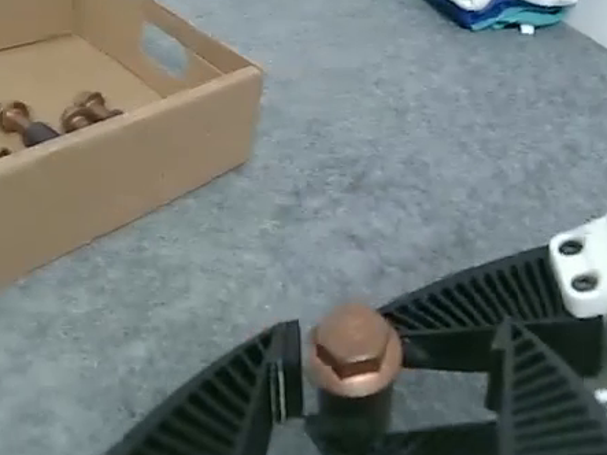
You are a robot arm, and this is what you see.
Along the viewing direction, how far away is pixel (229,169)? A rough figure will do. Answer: approximately 39cm
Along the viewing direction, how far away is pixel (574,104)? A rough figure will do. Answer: approximately 55cm
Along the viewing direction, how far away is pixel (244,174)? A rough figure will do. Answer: approximately 40cm
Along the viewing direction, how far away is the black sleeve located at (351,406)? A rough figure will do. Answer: approximately 13cm
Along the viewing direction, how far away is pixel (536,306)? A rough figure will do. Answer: approximately 15cm
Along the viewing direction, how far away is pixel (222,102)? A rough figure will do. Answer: approximately 35cm
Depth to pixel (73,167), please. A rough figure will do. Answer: approximately 30cm
